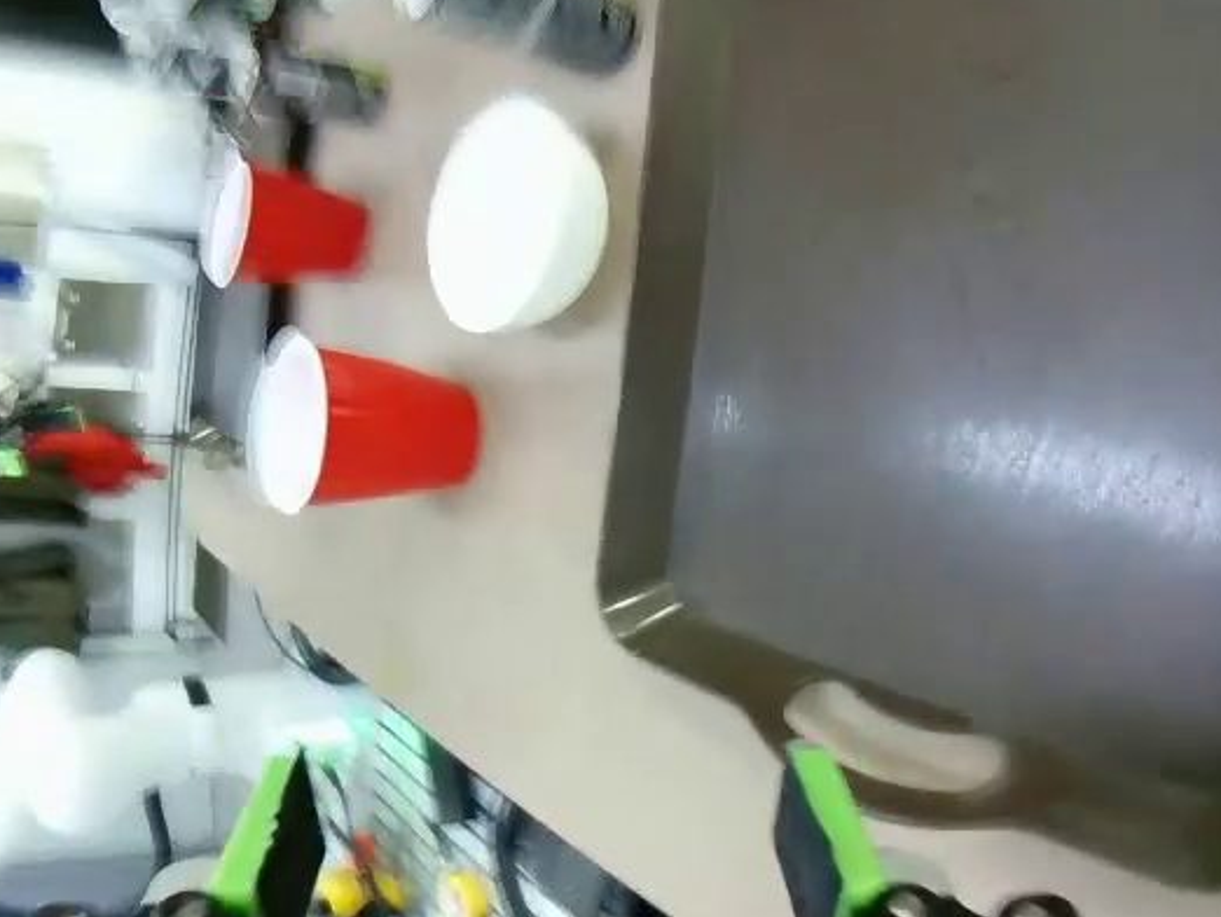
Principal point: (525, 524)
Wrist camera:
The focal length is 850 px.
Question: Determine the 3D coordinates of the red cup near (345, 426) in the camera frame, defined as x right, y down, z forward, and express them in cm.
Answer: (-9.3, -5.1, 42.9)

